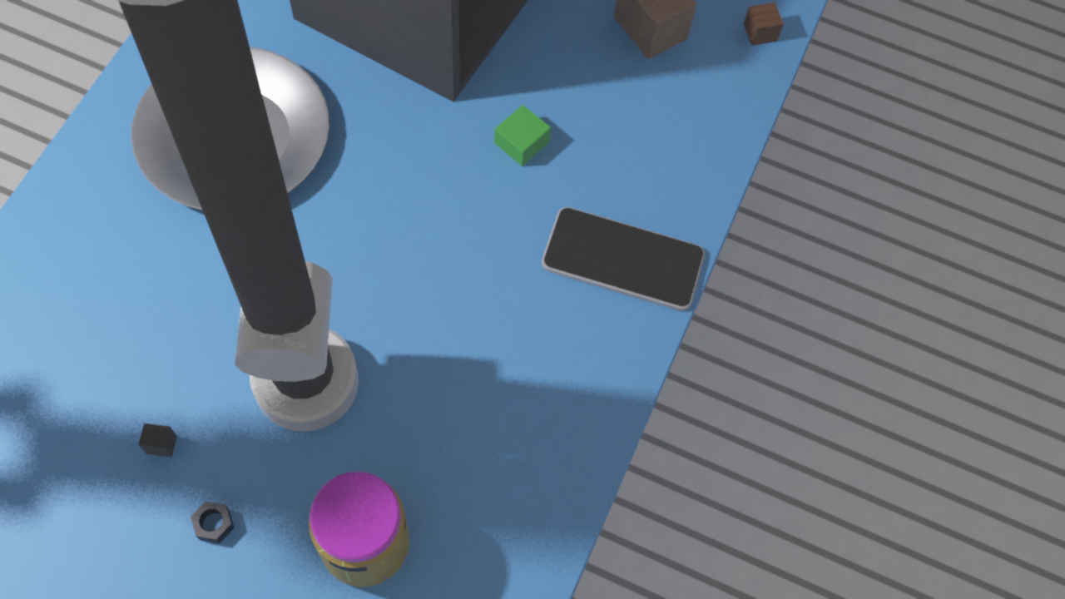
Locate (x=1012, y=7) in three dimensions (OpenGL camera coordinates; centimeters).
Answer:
(96.1, 58.5, -237.2)

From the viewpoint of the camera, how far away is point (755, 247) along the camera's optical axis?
2117 mm

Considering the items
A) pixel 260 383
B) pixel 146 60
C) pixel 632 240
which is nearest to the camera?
pixel 146 60

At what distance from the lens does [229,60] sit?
25.06 inches

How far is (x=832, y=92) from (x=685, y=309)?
48.44 inches

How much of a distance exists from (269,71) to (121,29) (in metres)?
1.13

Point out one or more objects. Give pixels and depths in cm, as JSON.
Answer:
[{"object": "nut", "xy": [205, 512], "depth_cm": 106.9}, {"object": "jar", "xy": [359, 528], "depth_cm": 97.2}]

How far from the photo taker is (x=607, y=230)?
3.971 ft

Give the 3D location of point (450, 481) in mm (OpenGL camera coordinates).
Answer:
(-76, -169, -1102)

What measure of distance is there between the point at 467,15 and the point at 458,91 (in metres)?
0.10

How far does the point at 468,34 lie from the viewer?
1298 mm

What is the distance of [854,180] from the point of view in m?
2.19

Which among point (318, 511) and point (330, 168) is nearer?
point (318, 511)

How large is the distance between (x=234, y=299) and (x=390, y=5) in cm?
33.2

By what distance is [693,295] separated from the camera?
118.6 centimetres

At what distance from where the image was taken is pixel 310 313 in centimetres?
96.1

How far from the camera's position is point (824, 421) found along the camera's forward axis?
6.517ft

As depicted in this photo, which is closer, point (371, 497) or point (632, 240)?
point (371, 497)
